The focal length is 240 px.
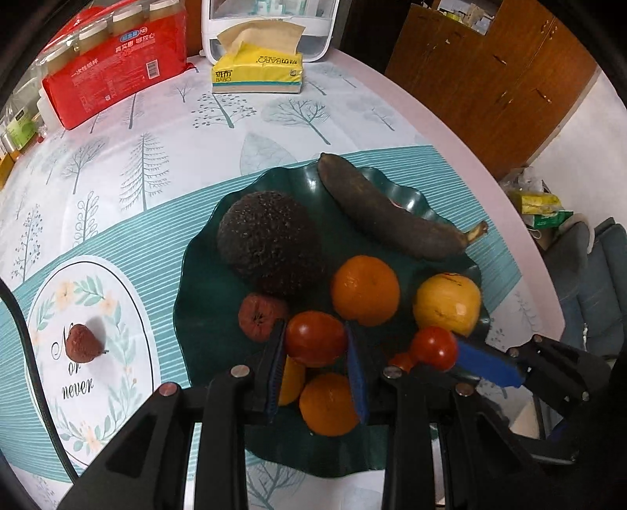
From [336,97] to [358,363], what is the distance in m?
0.37

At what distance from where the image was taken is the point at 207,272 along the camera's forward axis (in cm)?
15.2

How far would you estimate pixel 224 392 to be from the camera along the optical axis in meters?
0.07

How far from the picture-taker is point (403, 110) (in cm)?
33.5

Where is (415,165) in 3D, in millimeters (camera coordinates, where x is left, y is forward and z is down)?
(-130, 266, -127)

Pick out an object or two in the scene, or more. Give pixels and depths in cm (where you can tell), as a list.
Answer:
- green plate (200, 283): 14.7 cm
- shrivelled fruit (81, 343)
- tomato (316, 338): 10.3 cm

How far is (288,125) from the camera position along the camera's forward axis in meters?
0.26

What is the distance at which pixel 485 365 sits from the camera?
0.10m

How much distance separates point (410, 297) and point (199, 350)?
0.517 ft

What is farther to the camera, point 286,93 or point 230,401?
point 286,93

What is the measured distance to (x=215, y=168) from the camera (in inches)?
8.42

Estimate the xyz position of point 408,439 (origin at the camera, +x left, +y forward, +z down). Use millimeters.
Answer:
(-26, 48, 46)

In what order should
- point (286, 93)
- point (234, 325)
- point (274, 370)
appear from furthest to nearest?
point (286, 93) → point (234, 325) → point (274, 370)

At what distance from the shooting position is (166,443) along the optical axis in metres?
0.04

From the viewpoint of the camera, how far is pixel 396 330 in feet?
0.55

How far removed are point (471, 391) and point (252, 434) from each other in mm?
116

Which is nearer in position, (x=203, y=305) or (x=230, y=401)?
(x=230, y=401)

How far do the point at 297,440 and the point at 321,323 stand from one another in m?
0.08
